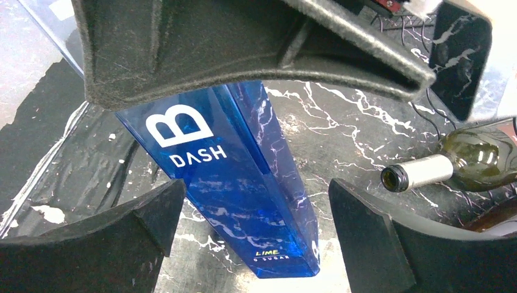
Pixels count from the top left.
Suppose someone stood far beyond both objects, looking straight back toward the camera. Which would be nearer to them, the dark green wine bottle located at 472,161 or the blue bottle located at 207,131?
the dark green wine bottle
If this photo were rotated 90 degrees counterclockwise, would the blue bottle located at 207,131 be above or below the dark green wine bottle located at 472,161?
below
Is the horizontal gap from the dark green wine bottle located at 472,161 to the left edge bigger than half the image width?
yes
